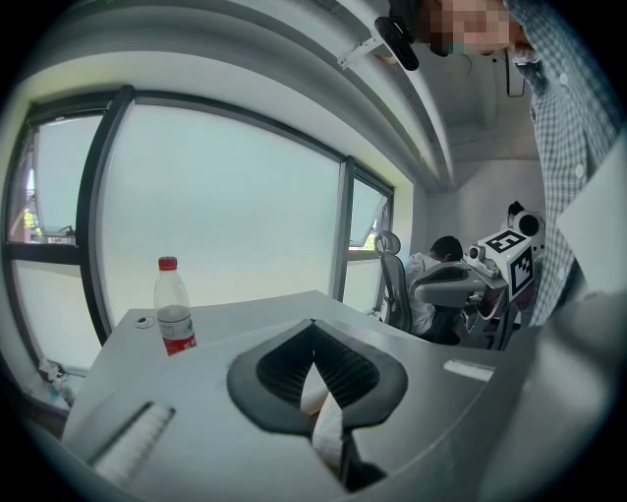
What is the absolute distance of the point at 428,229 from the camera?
85.33 inches

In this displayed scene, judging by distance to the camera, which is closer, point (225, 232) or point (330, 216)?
point (225, 232)

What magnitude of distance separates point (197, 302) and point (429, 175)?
275.3cm

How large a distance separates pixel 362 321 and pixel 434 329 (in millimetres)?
706

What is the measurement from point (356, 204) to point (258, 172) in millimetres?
1084

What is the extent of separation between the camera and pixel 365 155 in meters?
1.10

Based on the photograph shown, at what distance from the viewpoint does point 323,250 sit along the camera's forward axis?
1244mm

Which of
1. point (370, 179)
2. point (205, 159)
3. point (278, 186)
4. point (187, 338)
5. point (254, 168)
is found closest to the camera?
point (187, 338)

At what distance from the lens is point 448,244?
0.82 m

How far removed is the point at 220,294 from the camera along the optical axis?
78.6 centimetres

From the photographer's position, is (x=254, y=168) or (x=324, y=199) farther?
(x=324, y=199)

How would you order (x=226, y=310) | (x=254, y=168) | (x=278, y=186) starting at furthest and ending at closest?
(x=278, y=186) → (x=254, y=168) → (x=226, y=310)

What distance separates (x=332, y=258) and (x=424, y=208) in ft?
6.18

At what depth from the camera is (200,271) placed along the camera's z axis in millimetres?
704

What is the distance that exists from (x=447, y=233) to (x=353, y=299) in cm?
195.7

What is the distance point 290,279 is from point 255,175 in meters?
0.74

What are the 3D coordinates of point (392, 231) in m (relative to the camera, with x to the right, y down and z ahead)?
(1.037, -0.250, 1.797)

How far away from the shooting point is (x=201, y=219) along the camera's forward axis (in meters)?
0.68

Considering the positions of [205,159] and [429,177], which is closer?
[205,159]

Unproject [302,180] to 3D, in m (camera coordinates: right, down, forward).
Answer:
(-0.084, -0.520, 1.030)

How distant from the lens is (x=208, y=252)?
72.1cm

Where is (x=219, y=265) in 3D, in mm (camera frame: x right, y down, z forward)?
(-538, 83, 767)

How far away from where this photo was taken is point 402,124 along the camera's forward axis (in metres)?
0.85
